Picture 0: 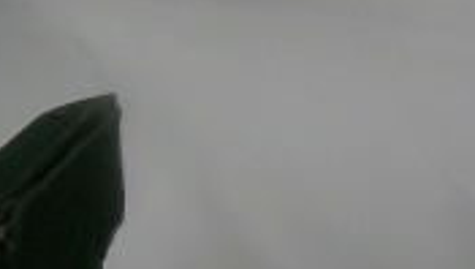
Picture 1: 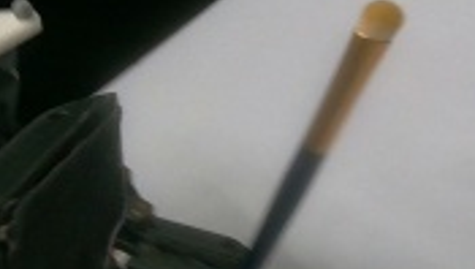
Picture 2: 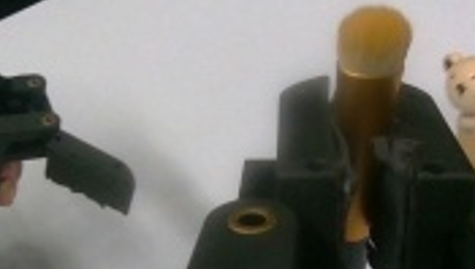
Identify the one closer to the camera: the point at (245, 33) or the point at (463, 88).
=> the point at (463, 88)
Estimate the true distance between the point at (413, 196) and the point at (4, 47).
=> 0.473 m
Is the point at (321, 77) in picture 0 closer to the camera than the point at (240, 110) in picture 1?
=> yes
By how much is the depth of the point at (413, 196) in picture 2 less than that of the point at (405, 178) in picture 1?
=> 0.246 m
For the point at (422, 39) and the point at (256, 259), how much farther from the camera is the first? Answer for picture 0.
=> 0.063 m
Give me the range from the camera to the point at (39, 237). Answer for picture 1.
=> 0.072 m
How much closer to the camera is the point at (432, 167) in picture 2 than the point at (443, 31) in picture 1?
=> 0.316 m
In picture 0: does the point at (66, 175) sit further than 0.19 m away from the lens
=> no
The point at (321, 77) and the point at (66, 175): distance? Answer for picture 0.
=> 0.175 m
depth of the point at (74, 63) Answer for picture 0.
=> 0.263 m
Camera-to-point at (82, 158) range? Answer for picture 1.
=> 0.082 m
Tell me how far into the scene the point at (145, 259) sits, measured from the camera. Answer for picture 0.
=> 0.193 m
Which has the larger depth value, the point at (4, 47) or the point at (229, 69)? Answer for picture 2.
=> the point at (4, 47)
